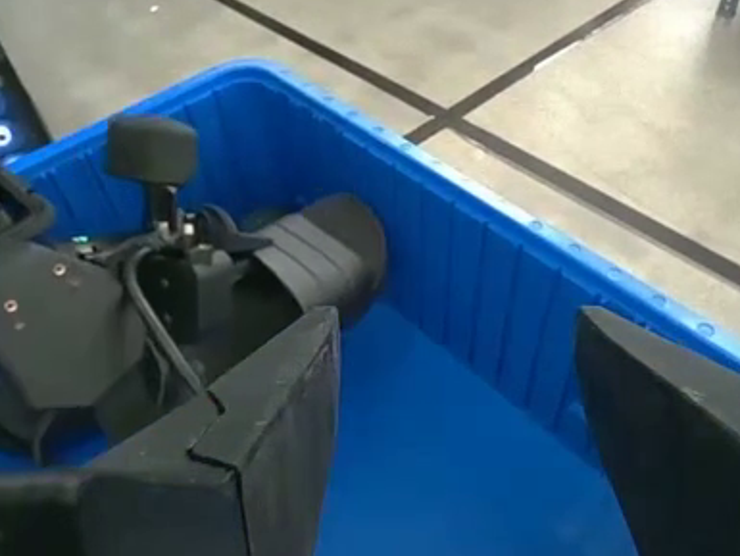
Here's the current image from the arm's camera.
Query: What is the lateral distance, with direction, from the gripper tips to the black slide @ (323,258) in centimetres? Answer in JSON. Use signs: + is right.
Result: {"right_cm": -7.9}
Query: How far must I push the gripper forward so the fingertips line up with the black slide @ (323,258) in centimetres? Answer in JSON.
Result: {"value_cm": 35.1}
